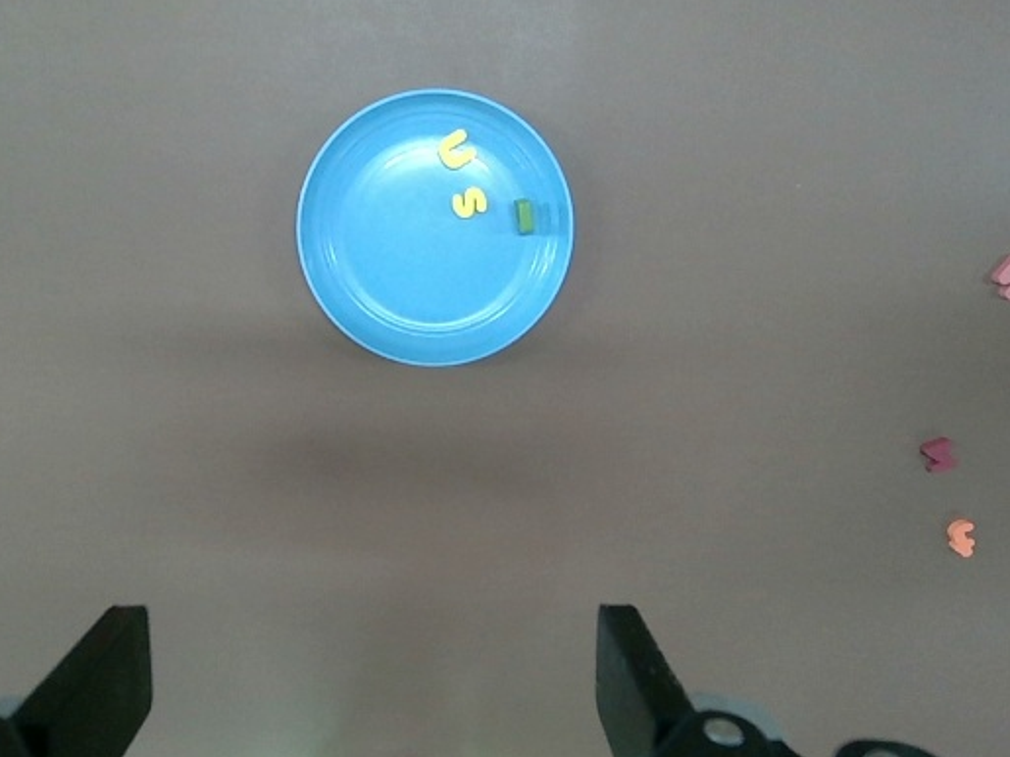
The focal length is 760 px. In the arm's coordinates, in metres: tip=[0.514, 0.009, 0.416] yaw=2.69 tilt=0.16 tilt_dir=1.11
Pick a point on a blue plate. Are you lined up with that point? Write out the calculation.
Blue plate: at (401, 271)
Where the gripper would land: (409, 278)
Error right in the image ≈ -0.006 m
Error up in the image ≈ 0.005 m
Image right, in the arm's axes = (cos(yaw), sin(yaw)) = (cos(2.69), sin(2.69)) = (-0.900, 0.436)
Image up, in the arm's axes = (-sin(yaw), cos(yaw)) = (-0.436, -0.900)
Move = error right × image right + error up × image up = -0.006 × (-0.900, 0.436) + 0.005 × (-0.436, -0.900) = (0.003, -0.007) m
Goal = tip + move = (0.514, 0.009) + (0.003, -0.007) = (0.517, 0.002) m
Distance to move = √(0.003² + (-0.007)²) = 0.008 m
Lined up (within 0.02 m)? 0.008 < 0.02, so yes
